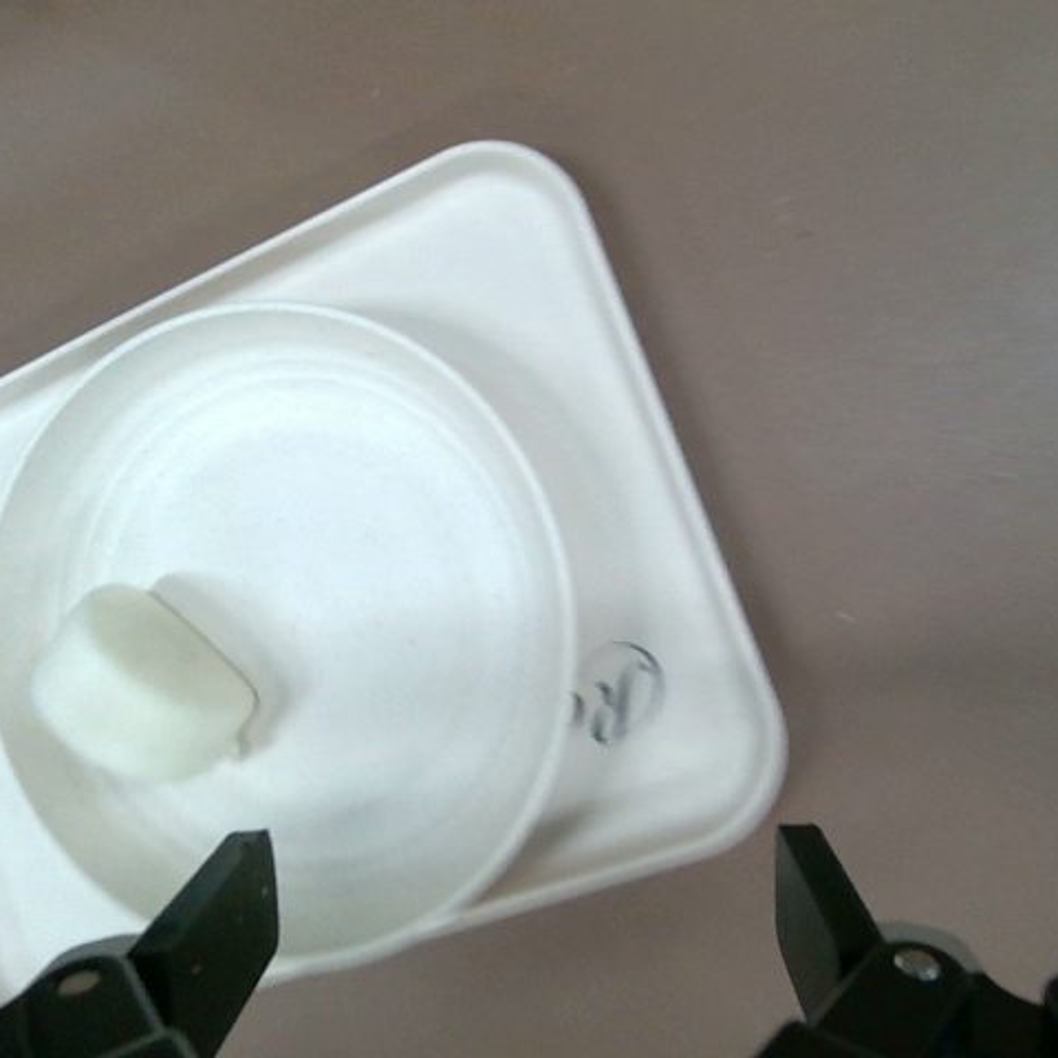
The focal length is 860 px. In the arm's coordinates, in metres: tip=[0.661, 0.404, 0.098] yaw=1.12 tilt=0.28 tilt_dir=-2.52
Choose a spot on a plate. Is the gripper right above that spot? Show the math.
Plate: pixel (281, 468)
Going straight down, the gripper lands at: (614, 742)
Error right in the picture ≈ -0.109 m
Error up in the picture ≈ 0.083 m
Picture right, in the arm's axes = (cos(yaw), sin(yaw)) = (cos(1.12), sin(1.12)) = (0.436, 0.900)
Picture up, in the arm's axes = (-sin(yaw), cos(yaw)) = (-0.900, 0.436)
Move = error right × picture right + error up × picture up = -0.109 × (0.436, 0.900) + 0.083 × (-0.900, 0.436) = (-0.122, -0.062) m
New position = tip + move = (0.661, 0.404) + (-0.122, -0.062) = (0.539, 0.342) m
Distance to move = √((-0.122)² + (-0.062)²) = 0.137 m
Lined up (within 0.02 m)? 0.137 ≥ 0.02, so no
